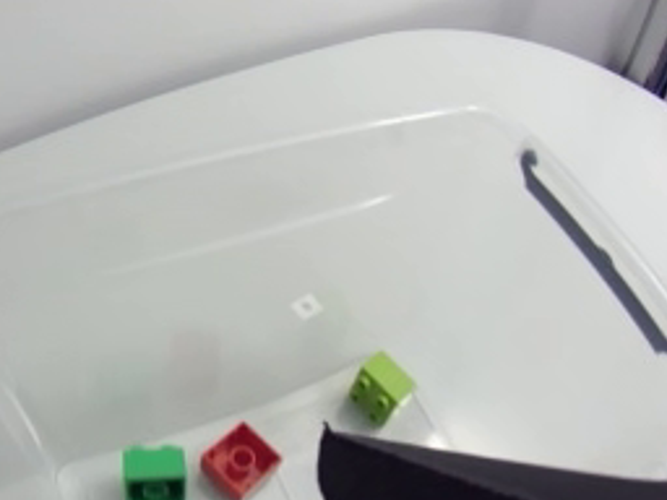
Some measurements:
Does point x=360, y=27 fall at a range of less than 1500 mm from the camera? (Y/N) Y
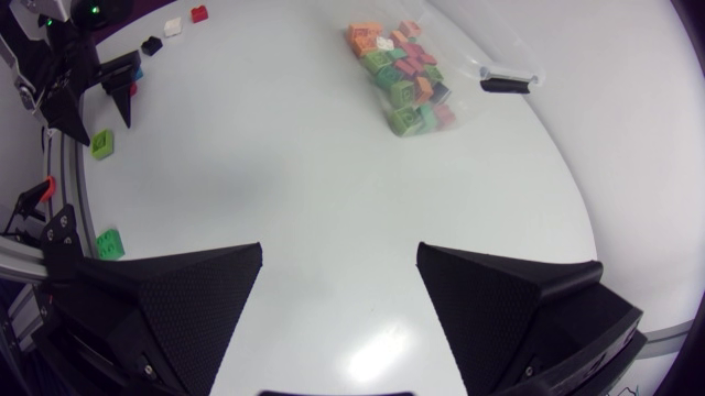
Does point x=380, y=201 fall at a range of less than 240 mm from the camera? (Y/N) N
